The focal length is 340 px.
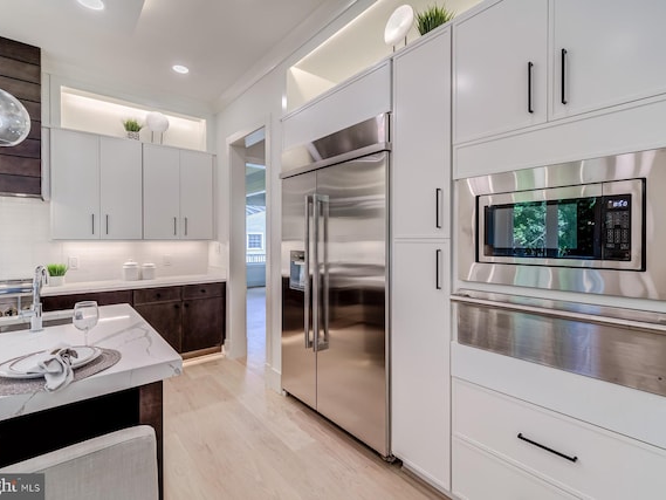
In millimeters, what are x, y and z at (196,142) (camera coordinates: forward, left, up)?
(4537, 1789, 1410)

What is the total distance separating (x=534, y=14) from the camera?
4.62 ft

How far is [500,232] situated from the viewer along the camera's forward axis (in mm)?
1527

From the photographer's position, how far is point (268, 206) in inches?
130

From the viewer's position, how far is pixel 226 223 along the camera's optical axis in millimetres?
4067

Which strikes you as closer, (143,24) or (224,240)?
(143,24)

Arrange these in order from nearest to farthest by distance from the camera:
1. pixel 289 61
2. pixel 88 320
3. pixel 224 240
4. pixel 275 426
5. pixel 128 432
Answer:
pixel 128 432
pixel 88 320
pixel 275 426
pixel 289 61
pixel 224 240

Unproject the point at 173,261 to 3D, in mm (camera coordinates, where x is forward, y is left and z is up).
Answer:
(4266, 1954, -143)

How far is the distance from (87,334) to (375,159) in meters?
1.77

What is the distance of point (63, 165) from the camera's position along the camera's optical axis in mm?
3326

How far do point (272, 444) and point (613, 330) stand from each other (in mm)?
2045

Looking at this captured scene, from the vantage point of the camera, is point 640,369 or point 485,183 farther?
point 485,183

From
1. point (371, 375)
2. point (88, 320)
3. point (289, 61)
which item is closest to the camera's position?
point (88, 320)

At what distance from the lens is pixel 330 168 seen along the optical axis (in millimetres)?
2415

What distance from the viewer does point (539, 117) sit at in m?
1.39

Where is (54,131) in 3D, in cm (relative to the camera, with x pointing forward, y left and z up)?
(328, 261, 111)

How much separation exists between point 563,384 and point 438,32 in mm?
1742

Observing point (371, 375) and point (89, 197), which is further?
point (89, 197)

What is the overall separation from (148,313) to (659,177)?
397 centimetres

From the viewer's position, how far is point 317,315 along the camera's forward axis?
8.16ft

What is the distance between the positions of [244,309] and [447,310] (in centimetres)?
289

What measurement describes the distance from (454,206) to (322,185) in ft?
3.51

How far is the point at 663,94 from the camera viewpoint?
110 centimetres
